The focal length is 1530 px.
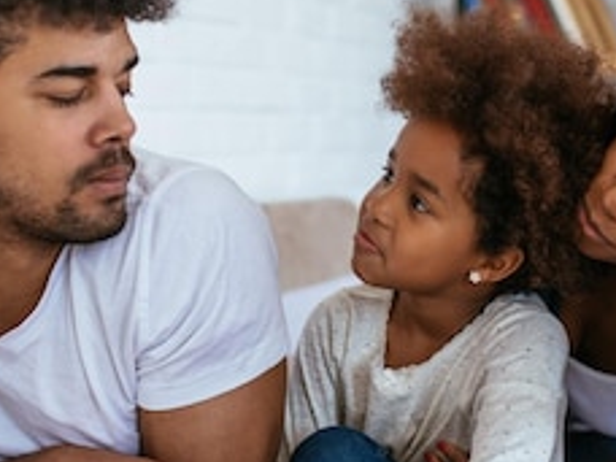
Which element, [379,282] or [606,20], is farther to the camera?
[606,20]

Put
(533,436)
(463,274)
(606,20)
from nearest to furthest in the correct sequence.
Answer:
1. (533,436)
2. (463,274)
3. (606,20)

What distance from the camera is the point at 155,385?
4.61 feet

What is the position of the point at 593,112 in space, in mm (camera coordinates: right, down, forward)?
(283, -118, 1505)

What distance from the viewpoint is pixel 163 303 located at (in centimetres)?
140

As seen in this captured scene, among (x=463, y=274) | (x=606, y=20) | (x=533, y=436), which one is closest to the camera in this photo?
(x=533, y=436)

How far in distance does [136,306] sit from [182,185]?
0.43 feet

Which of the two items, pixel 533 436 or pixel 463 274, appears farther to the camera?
pixel 463 274

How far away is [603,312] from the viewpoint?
1.61 metres

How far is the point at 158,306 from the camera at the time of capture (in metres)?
1.40

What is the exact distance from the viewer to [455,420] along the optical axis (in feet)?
4.83

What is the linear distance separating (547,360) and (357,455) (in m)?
0.19

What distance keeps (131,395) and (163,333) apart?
8 centimetres

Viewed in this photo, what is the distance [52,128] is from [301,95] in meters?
2.04

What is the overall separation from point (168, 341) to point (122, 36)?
0.28 meters

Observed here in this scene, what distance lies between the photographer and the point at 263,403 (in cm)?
144

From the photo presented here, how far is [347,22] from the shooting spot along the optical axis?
366 cm

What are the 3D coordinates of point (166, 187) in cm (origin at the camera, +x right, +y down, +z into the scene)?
(-13, -4, 146)

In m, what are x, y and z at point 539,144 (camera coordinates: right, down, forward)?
(0.22, -0.08, 1.44)

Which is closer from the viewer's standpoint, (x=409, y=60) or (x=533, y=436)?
(x=533, y=436)

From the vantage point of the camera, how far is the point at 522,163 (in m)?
1.45

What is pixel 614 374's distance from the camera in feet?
5.22

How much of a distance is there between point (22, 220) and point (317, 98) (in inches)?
83.0
